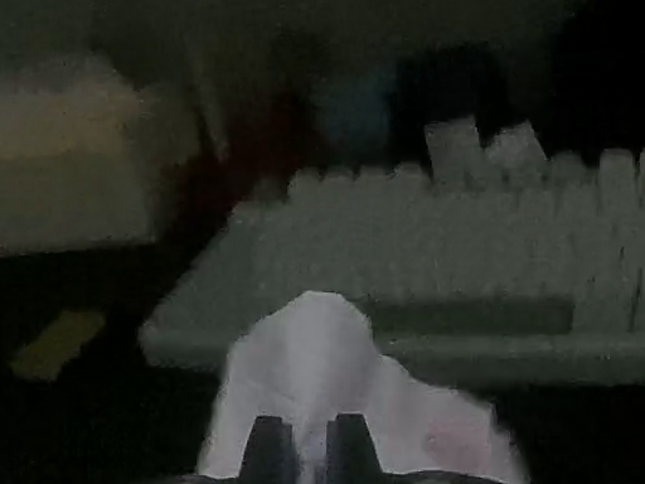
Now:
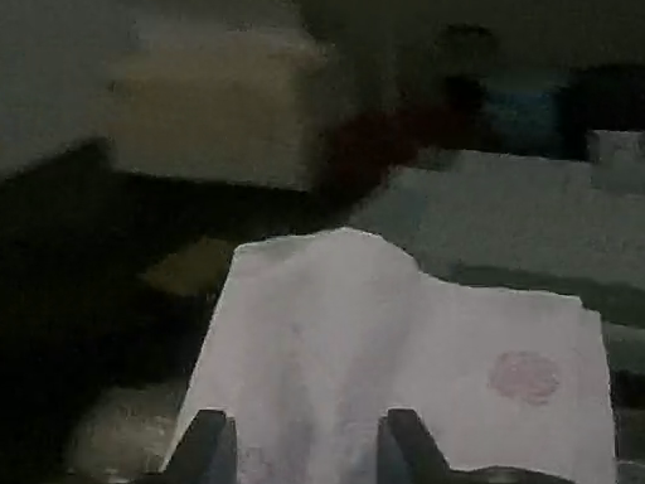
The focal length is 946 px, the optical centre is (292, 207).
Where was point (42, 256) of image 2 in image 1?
out of view
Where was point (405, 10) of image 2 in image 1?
[227, 35]
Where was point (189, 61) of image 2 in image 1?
[22, 135]
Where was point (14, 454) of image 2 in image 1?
out of view
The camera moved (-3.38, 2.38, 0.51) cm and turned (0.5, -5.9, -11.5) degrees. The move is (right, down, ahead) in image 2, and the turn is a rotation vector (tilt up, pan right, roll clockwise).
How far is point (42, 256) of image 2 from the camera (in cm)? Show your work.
Same point in image 1: out of view, so can't triangulate
Estimated depth ≈ 51.0 cm
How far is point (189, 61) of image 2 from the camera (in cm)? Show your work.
Same point in image 1: (22, 135)
Lens distortion: too large to triangulate
Estimated depth ≈ 58.6 cm
